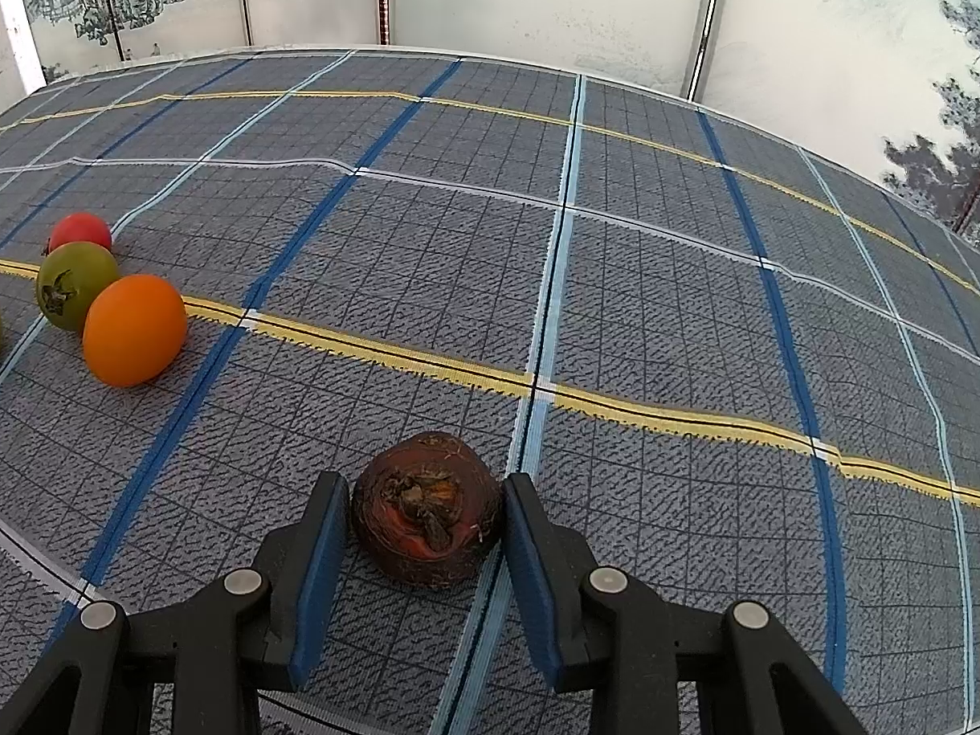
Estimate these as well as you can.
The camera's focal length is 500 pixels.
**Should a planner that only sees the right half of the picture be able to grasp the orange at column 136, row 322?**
No.

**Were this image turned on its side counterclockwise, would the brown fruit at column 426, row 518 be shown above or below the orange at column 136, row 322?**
Above.

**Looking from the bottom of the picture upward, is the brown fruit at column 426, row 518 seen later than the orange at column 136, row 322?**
No.

